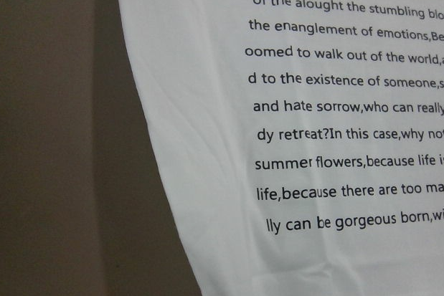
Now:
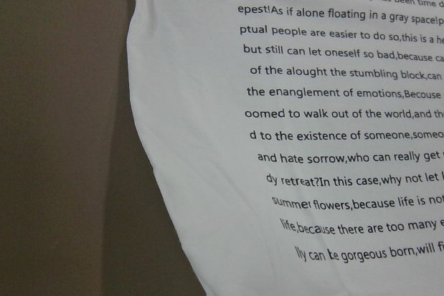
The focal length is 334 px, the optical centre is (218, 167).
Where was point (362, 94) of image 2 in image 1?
out of view
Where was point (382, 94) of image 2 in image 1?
out of view
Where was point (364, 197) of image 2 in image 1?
out of view
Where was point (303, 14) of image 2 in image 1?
out of view
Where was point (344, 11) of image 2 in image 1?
out of view
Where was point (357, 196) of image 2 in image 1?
[443, 179]
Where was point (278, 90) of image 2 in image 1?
[331, 30]
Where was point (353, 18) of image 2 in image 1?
out of view
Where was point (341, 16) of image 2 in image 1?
out of view
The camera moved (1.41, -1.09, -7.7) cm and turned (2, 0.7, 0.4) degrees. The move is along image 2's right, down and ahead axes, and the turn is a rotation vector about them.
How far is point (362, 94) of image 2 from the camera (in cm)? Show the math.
In image 1: out of view, so can't triangulate
Depth ≈ 28.6 cm
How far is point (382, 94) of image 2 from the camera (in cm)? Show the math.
In image 1: out of view, so can't triangulate
Depth ≈ 28.9 cm
